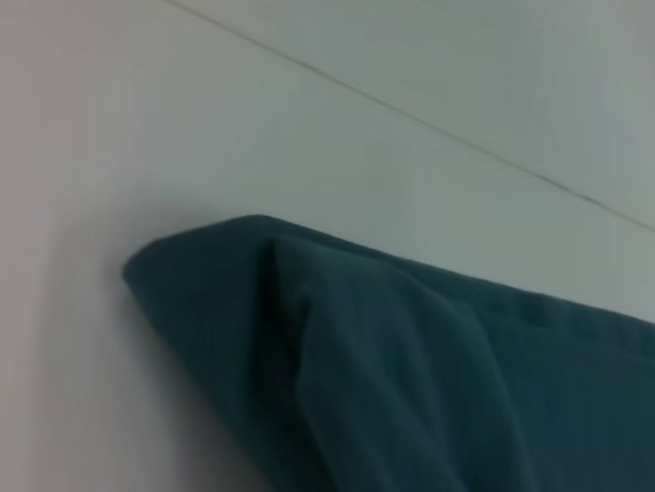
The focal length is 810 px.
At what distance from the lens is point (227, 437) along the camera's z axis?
219 mm

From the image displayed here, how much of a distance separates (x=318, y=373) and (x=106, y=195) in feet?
0.261

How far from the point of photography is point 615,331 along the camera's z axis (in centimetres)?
35.8

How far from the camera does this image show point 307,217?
28.3cm

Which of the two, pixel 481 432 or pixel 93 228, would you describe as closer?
pixel 93 228

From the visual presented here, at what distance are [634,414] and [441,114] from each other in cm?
15.6

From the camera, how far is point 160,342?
222 mm

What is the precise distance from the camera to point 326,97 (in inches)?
12.98

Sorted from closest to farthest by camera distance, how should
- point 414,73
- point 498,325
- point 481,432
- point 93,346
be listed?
1. point 93,346
2. point 481,432
3. point 498,325
4. point 414,73

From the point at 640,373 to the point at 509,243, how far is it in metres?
0.079

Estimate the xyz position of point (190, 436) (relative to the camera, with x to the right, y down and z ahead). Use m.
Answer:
(-0.035, 0.049, 0.213)

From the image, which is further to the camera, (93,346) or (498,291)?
(498,291)

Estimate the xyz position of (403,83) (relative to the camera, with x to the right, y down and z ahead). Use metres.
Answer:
(0.035, -0.075, 0.374)

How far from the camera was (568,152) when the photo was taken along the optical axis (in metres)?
0.440

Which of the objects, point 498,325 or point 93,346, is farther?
point 498,325

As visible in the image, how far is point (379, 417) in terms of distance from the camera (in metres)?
0.233

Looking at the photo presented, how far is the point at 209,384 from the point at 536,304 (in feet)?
0.537

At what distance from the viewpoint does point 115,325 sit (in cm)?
21.7

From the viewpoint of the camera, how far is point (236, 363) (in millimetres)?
223

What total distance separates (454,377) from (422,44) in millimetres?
198

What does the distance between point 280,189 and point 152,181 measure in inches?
1.95

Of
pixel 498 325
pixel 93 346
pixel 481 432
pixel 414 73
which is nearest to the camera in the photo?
pixel 93 346

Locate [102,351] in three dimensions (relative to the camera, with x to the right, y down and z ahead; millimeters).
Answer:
(-57, 27, 210)
